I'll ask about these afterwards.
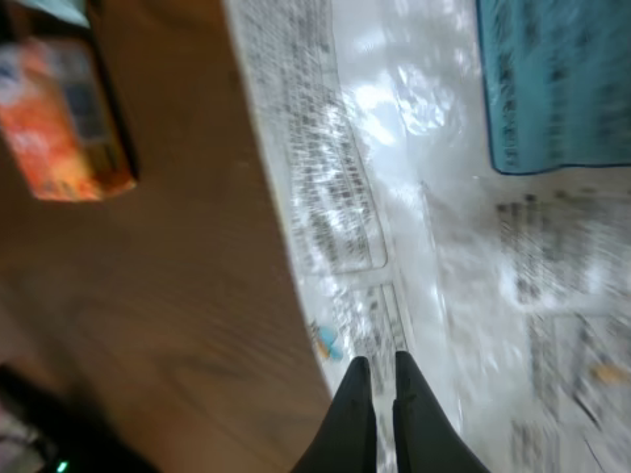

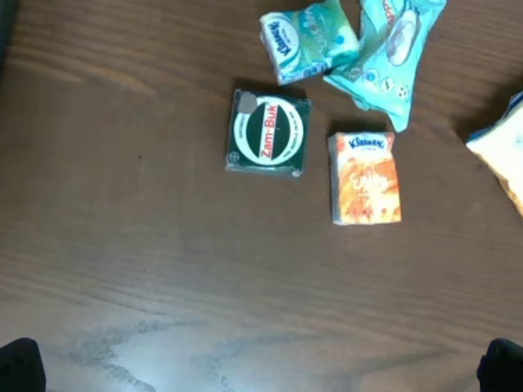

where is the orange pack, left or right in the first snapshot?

left

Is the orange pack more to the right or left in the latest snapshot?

right

